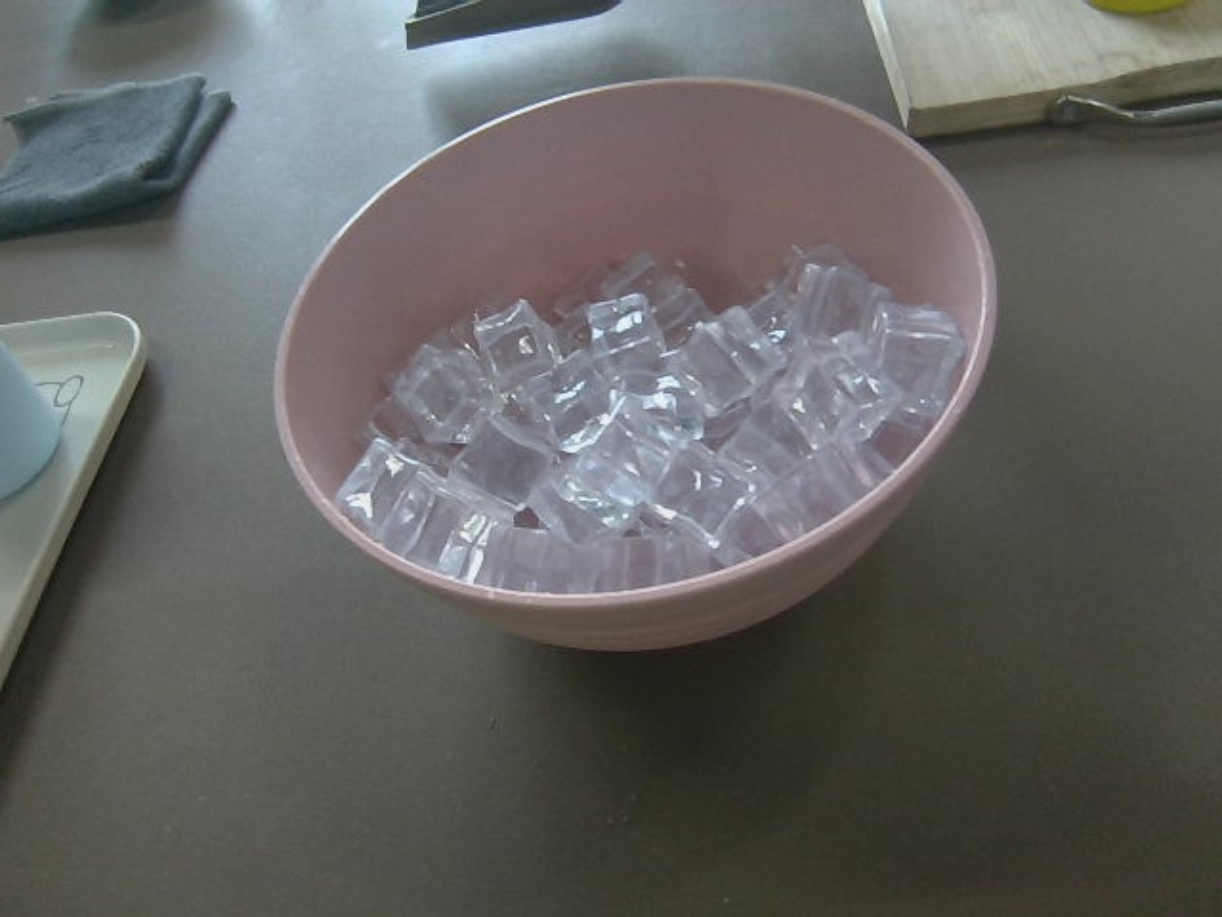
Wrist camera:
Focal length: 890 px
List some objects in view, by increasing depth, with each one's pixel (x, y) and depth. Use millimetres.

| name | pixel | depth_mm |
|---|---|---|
| clear ice cube | [516, 558] | 223 |
| clear ice cube | [697, 491] | 226 |
| clear ice cube | [438, 524] | 226 |
| clear ice cube | [921, 348] | 232 |
| clear ice cube | [369, 491] | 233 |
| clear ice cube | [577, 512] | 234 |
| clear ice cube | [503, 457] | 243 |
| clear ice cube | [728, 354] | 258 |
| clear ice cube | [674, 402] | 259 |
| clear ice cube | [445, 392] | 268 |
| clear ice cube | [573, 402] | 271 |
| clear ice cube | [516, 344] | 278 |
| clear ice cube | [625, 333] | 280 |
| pink bowl | [720, 176] | 310 |
| light blue cup | [29, 426] | 378 |
| metal utensil | [1068, 109] | 391 |
| wooden cutting board | [951, 65] | 410 |
| white tray | [88, 365] | 426 |
| gray cloth | [88, 151] | 533 |

